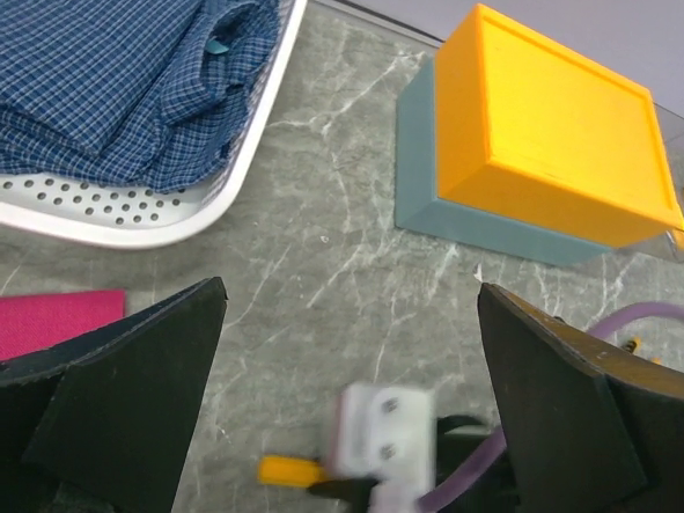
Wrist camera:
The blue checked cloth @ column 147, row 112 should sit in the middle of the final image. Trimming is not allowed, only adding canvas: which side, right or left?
left

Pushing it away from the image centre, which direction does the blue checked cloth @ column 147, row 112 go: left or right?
left

